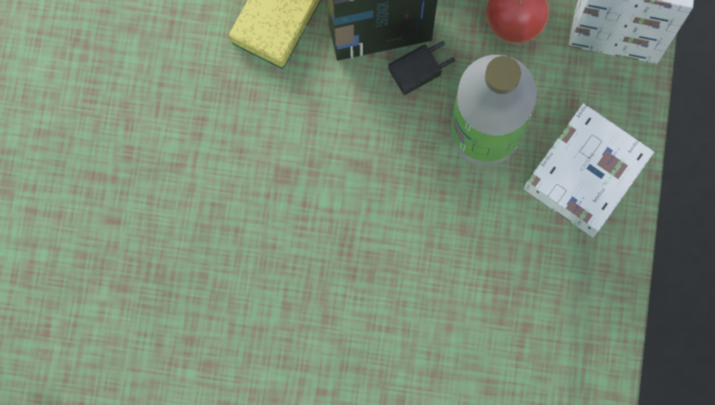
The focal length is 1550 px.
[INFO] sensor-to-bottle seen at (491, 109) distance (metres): 1.33
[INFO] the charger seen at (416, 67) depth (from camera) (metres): 1.48
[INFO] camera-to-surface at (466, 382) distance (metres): 1.44
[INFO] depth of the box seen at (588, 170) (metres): 1.45
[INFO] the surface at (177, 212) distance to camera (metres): 1.48
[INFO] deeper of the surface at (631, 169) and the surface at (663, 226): surface at (663, 226)
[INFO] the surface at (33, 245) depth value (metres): 1.47
